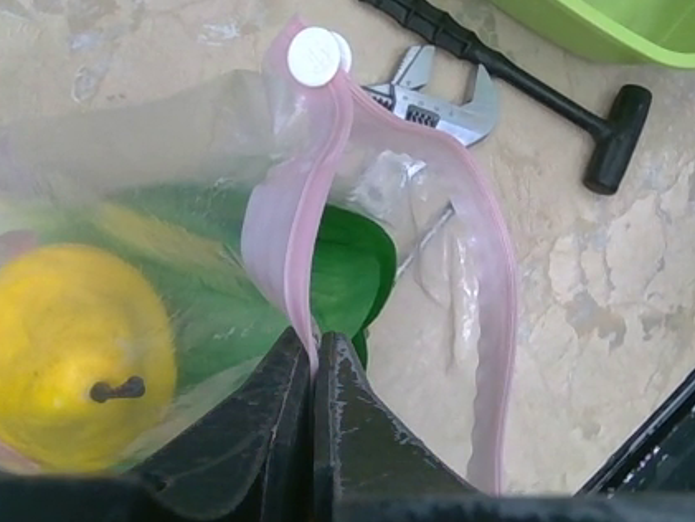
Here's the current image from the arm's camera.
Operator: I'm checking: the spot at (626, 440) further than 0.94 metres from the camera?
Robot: Nope
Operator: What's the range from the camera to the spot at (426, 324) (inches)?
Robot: Roughly 16.9 inches.
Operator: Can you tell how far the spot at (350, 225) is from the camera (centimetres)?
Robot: Its depth is about 26.4 centimetres.
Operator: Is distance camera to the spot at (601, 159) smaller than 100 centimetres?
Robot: Yep
